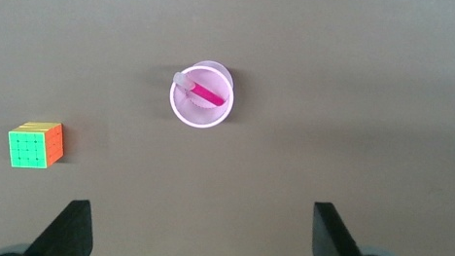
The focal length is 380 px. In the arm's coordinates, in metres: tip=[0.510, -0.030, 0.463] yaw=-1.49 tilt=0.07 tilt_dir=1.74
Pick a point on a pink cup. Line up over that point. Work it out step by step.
Pink cup: pixel (196, 112)
Going straight down, the gripper lands at: (239, 93)
Gap right in the picture ≈ -0.066 m
Gap up in the picture ≈ -0.024 m
Picture right, in the arm's axes = (cos(yaw), sin(yaw)) = (cos(-1.49), sin(-1.49)) = (0.081, -0.997)
Picture up, in the arm's axes = (-sin(yaw), cos(yaw)) = (0.997, 0.081)
Move = gap right × picture right + gap up × picture up = -0.066 × (0.081, -0.997) + (-0.024) × (0.997, 0.081) = (-0.029, 0.064) m
Target = tip + move = (0.510, -0.030) + (-0.029, 0.064) = (0.481, 0.034) m
Length of the move = √((-0.029)² + 0.064²) = 0.070 m
Lined up to begin with (within 0.02 m)? 0.070 ≥ 0.02, so no
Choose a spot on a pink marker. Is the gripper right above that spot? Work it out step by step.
Pink marker: pixel (181, 79)
Going straight down, the gripper lands at: (239, 93)
Gap right in the picture ≈ -0.081 m
Gap up in the picture ≈ 0.033 m
Picture right, in the arm's axes = (cos(yaw), sin(yaw)) = (cos(-1.49), sin(-1.49)) = (0.081, -0.997)
Picture up, in the arm's axes = (-sin(yaw), cos(yaw)) = (0.997, 0.081)
Move = gap right × picture right + gap up × picture up = -0.081 × (0.081, -0.997) + 0.033 × (0.997, 0.081) = (0.026, 0.083) m
Target = tip + move = (0.510, -0.030) + (0.026, 0.083) = (0.536, 0.053) m
Length of the move = √(0.026² + 0.083²) = 0.087 m
Lined up (within 0.02 m)? 0.087 ≥ 0.02, so no
